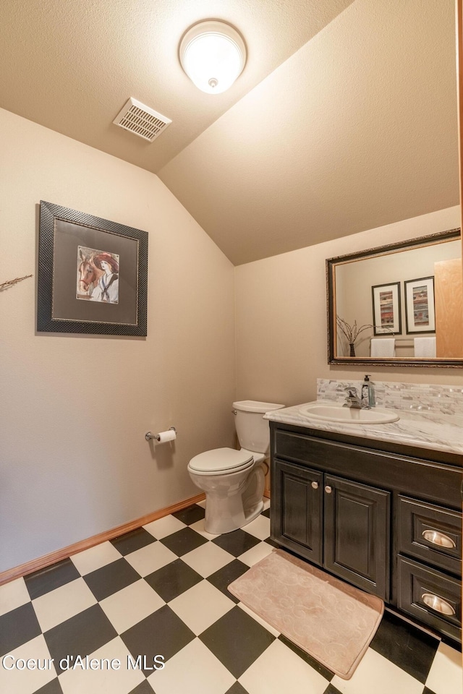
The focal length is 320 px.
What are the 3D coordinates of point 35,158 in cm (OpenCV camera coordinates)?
(-105, -101, 171)

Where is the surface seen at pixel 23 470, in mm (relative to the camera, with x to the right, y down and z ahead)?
(-1080, 641, 1658)

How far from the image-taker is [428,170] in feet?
5.17

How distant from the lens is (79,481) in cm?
185

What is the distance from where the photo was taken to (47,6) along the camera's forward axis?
1225 millimetres

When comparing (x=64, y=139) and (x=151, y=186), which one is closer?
(x=64, y=139)

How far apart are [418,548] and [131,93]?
241cm

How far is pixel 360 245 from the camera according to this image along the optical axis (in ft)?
6.62

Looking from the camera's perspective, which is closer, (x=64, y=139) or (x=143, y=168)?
(x=64, y=139)

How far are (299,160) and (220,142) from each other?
466 millimetres

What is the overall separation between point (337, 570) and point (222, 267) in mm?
2168

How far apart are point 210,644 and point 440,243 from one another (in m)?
2.14

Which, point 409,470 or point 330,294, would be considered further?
point 330,294

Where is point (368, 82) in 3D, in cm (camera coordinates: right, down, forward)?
(59, -115, 138)

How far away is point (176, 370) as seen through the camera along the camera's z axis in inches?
92.1

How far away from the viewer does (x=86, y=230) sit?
6.15 ft

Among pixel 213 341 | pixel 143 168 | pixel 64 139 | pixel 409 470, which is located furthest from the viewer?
pixel 213 341

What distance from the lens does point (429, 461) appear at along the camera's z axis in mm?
1270

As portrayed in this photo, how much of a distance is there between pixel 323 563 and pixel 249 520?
65cm

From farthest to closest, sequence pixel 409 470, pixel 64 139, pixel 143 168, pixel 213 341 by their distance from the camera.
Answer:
pixel 213 341, pixel 143 168, pixel 64 139, pixel 409 470

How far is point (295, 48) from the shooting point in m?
1.37

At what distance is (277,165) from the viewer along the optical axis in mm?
1854

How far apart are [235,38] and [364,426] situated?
5.72ft
